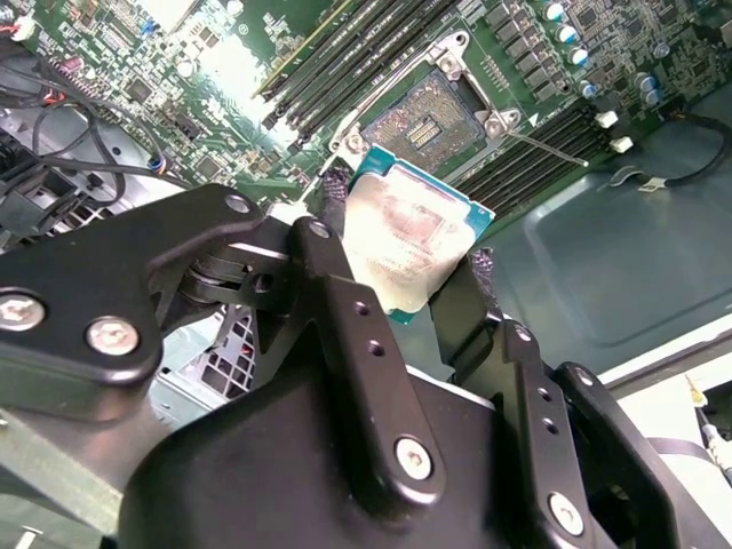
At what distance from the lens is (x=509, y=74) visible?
259mm

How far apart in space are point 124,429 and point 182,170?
0.883 ft

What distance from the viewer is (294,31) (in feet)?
0.820

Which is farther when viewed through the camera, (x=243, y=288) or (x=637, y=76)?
(x=637, y=76)

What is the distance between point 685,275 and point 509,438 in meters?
0.169

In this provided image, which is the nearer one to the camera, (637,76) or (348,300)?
(348,300)

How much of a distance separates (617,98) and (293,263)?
24.7 cm

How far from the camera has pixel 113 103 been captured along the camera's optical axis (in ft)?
0.902

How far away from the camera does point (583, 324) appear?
0.222 m

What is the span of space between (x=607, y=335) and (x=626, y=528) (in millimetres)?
139

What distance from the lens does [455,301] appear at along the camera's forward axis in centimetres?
14.2

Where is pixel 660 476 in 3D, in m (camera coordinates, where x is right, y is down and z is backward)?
(0.059, 0.040, -0.089)

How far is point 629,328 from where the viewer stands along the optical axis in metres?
0.204

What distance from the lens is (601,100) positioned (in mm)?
255

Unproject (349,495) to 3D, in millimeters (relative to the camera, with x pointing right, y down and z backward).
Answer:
(-2, 31, -62)

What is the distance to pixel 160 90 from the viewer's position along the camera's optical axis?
271 mm

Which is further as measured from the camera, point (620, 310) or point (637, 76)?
point (637, 76)

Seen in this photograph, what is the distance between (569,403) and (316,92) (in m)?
0.222

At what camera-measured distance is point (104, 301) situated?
6.6 centimetres

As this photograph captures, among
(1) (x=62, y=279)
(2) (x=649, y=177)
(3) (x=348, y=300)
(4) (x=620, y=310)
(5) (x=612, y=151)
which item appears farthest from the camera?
(5) (x=612, y=151)

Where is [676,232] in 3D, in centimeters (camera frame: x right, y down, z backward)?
(15.5, -2.0, -22.2)

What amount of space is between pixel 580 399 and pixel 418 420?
57 millimetres

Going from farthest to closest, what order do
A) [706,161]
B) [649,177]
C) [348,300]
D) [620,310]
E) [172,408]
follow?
1. [172,408]
2. [649,177]
3. [706,161]
4. [620,310]
5. [348,300]
